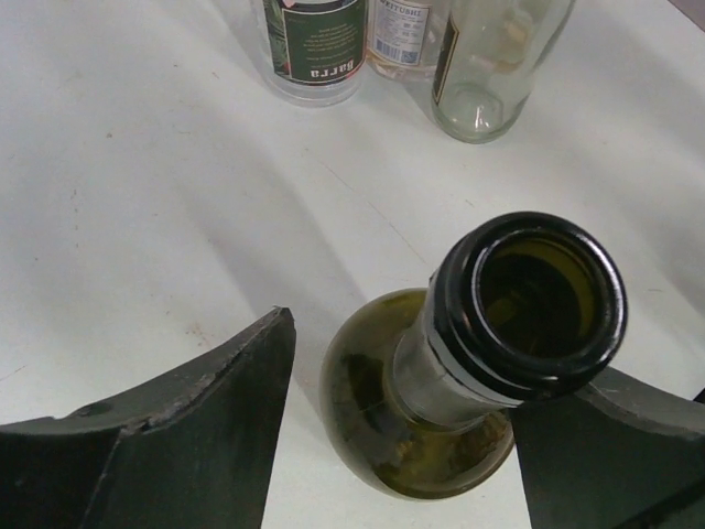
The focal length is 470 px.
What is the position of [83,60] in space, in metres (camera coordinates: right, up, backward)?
(-0.238, 0.182, -0.444)

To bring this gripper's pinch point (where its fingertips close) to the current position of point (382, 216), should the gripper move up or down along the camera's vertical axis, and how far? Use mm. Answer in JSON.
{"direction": "up", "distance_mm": 58}

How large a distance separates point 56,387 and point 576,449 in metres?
0.356

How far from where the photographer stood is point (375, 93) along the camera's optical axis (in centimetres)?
43.9

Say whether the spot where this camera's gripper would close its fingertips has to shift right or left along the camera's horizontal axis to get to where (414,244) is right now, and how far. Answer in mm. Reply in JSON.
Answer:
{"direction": "right", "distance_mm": 38}

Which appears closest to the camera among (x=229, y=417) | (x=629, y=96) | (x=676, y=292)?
(x=229, y=417)

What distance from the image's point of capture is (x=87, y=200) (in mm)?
393

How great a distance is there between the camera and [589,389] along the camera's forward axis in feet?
0.265

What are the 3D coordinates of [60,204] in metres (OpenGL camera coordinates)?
(-0.226, 0.047, -0.391)

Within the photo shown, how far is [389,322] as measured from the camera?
15.0 centimetres

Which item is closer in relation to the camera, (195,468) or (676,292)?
(195,468)

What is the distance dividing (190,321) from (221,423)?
10.99 inches

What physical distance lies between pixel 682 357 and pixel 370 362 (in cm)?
33.1

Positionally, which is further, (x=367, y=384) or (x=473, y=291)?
(x=367, y=384)

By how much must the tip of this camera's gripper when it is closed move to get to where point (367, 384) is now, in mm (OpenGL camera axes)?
(-8, -19, 1)

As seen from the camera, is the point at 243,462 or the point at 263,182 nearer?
the point at 243,462

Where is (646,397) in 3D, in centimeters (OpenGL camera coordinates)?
(5.0, -2.3, -7.6)

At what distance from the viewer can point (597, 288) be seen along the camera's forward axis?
71 millimetres

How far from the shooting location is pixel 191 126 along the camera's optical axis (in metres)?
0.420

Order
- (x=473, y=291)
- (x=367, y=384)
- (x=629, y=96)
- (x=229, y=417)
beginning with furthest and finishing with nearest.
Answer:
1. (x=629, y=96)
2. (x=367, y=384)
3. (x=229, y=417)
4. (x=473, y=291)

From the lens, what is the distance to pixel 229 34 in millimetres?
460

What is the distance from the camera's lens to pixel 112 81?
437 millimetres

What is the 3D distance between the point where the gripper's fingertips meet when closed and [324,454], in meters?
0.210

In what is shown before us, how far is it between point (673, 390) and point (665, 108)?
0.281m

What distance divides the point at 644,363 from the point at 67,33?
575mm

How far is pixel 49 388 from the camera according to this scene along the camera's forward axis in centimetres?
33.9

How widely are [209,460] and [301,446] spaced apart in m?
0.254
